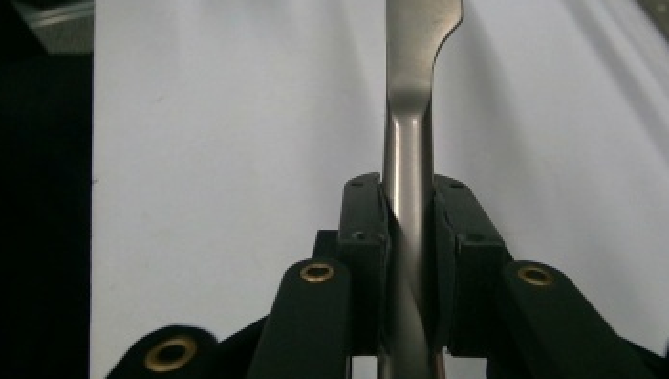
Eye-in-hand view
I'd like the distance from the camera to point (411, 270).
8.8 centimeters

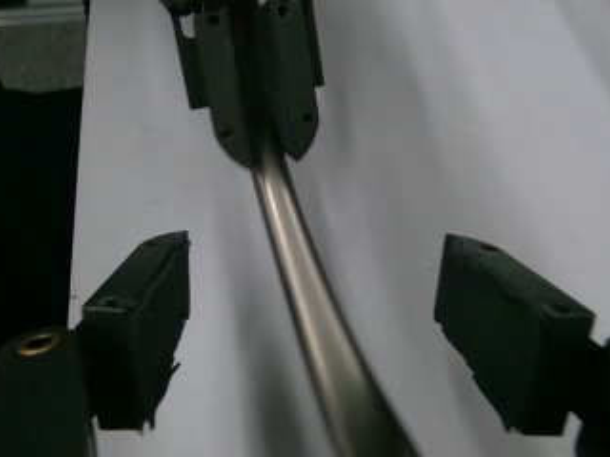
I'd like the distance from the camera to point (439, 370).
14.3 centimeters

